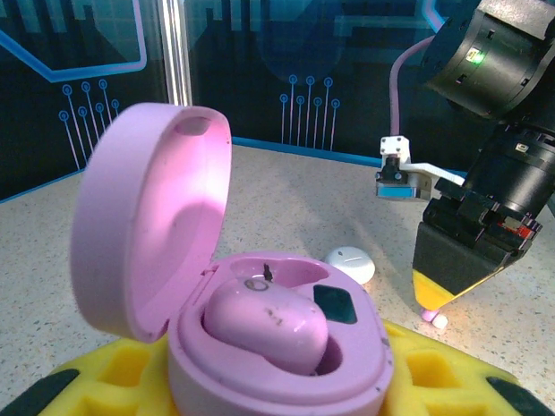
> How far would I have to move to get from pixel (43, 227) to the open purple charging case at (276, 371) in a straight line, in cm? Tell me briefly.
Just about 47.2 cm.
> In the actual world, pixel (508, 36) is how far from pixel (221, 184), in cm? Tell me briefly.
Somewhere around 22.4 cm.
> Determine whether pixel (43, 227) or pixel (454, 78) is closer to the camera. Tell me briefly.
pixel (454, 78)
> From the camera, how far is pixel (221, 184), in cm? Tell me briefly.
Pixel (221, 184) sits about 9.2 cm away.
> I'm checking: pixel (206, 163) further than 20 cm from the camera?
no
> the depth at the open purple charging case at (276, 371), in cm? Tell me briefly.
Around 4.8 cm.
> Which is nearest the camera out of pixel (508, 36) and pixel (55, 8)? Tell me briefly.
Should be pixel (508, 36).
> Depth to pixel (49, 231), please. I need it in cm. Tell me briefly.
Maybe 41.4 cm.
